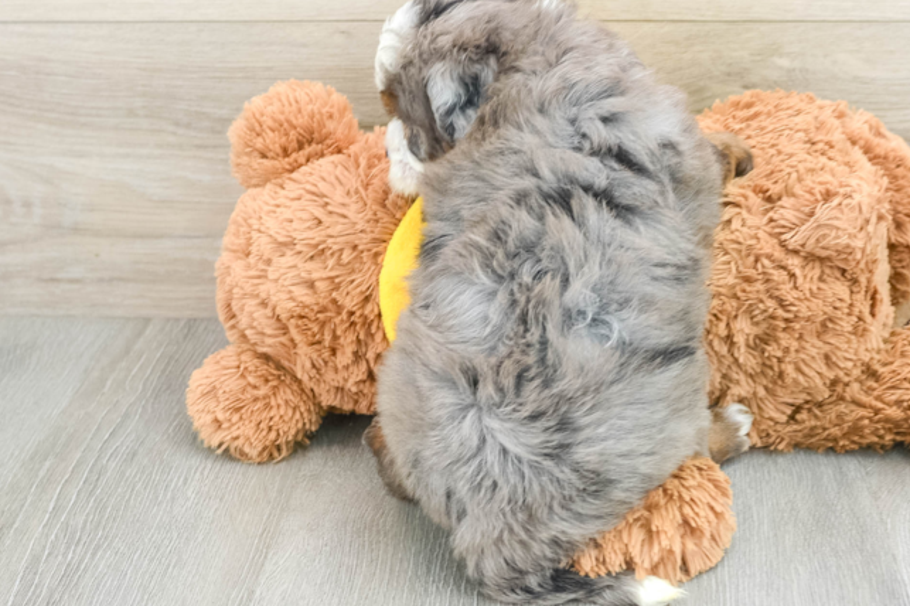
How do the plush toy located at (x=767, y=330) and the fluffy gray puppy located at (x=545, y=286) compare, which is closer to the camera?
the fluffy gray puppy
Depth-wise, which is further back, the point at (x=71, y=446) or the point at (x=515, y=61)?
the point at (x=71, y=446)
Seen from the camera, which is farther off, the point at (x=47, y=102) or the yellow fabric on bear located at (x=399, y=268)?
the point at (x=47, y=102)
How far is it from the plush toy located at (x=767, y=330) over to the point at (x=128, y=180)?
about 42.6 centimeters
Camera-to-point at (x=128, y=180) range?
about 79.3 centimeters
What's the 3D distance the fluffy gray puppy located at (x=545, y=286) to the yellow fabric on bear located at (x=399, y=268)?
about 11.4 centimeters
